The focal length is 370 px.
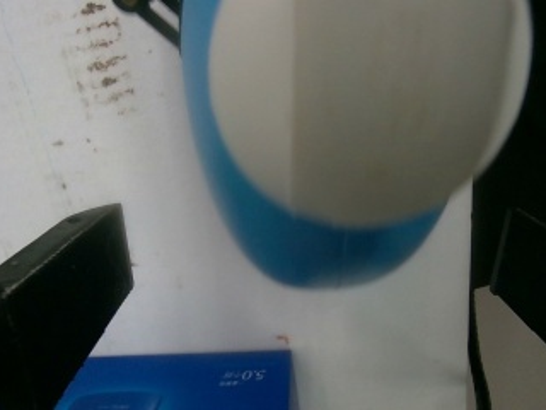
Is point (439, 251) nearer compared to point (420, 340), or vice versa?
point (439, 251)

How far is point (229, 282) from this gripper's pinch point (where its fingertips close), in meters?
0.189

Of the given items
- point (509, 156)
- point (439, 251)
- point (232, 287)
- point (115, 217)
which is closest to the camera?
point (115, 217)

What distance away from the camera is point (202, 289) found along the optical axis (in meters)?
0.293

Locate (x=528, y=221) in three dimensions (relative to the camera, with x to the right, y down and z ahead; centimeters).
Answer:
(5.6, 0.4, 8.0)

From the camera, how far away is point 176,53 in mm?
243

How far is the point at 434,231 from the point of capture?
0.267m

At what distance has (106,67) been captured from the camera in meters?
0.249

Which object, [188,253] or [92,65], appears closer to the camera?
[92,65]

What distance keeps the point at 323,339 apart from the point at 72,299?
25.5cm

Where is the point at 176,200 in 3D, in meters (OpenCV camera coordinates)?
(-0.071, -0.003, 0.274)

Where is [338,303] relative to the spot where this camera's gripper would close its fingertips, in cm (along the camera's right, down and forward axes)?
(4.1, 6.9, 17.4)

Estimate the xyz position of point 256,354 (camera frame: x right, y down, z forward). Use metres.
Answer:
(-0.013, 0.122, 0.303)

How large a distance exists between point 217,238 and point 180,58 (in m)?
0.128

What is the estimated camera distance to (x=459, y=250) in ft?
0.882

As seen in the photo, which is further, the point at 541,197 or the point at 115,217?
the point at 541,197

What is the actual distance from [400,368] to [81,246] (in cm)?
29.4

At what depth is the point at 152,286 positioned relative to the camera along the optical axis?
0.972ft

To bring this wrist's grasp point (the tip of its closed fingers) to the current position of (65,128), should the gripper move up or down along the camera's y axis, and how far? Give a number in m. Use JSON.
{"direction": "up", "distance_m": 0.062}

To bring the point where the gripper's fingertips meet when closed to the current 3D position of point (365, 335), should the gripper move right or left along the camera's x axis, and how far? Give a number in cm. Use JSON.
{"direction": "right", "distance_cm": 6.4}

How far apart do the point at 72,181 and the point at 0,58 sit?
0.308 ft

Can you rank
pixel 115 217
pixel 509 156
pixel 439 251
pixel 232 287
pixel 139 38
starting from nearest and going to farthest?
pixel 115 217
pixel 139 38
pixel 439 251
pixel 232 287
pixel 509 156

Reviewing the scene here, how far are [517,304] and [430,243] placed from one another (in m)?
0.193

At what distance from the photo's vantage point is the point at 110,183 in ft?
0.898

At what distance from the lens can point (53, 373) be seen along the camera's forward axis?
68 mm

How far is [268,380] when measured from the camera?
0.899 feet

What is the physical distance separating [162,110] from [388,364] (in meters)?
0.263
